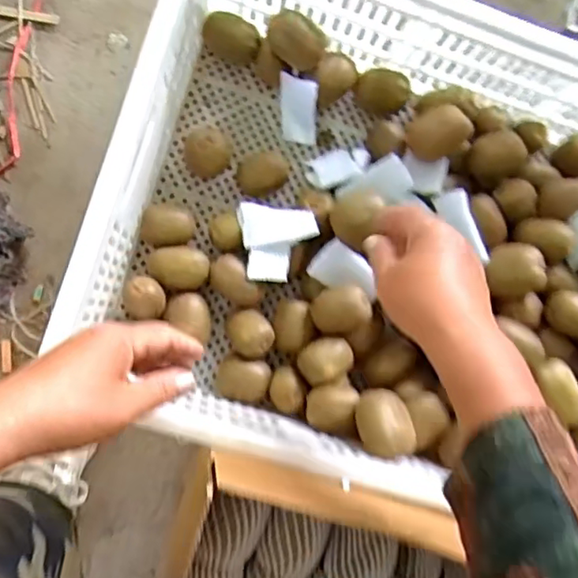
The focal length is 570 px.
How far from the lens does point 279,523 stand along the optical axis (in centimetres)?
45.1

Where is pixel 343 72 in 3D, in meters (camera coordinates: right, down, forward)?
(0.059, -0.236, 0.616)

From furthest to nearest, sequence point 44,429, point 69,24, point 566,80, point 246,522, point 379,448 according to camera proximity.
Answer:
point 69,24
point 566,80
point 379,448
point 246,522
point 44,429

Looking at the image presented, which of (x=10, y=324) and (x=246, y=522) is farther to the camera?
(x=10, y=324)

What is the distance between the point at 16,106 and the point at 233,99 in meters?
0.234

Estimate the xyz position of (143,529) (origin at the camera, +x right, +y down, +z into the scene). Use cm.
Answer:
(-16.0, 26.4, 62.1)

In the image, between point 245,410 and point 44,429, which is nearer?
point 44,429

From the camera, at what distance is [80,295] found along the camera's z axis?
47.3 centimetres

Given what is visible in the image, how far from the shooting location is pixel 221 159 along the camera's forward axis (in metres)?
0.591

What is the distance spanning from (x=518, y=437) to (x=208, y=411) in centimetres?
28.6

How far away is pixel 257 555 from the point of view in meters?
0.453

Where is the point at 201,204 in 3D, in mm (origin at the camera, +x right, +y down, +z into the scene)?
(-97, -94, 631)

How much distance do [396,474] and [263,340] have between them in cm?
18.5

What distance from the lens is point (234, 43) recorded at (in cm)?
61.0

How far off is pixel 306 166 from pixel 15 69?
0.332m

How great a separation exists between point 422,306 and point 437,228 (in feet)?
0.245

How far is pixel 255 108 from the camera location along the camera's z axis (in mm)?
643

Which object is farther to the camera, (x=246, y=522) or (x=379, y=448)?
(x=379, y=448)

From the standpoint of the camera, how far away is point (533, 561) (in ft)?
0.894

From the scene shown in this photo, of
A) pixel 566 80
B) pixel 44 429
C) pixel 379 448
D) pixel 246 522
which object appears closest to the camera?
pixel 44 429

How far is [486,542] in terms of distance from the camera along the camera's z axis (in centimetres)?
29.2

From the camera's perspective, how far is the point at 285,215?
23.19 inches

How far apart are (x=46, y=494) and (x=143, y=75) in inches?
15.05
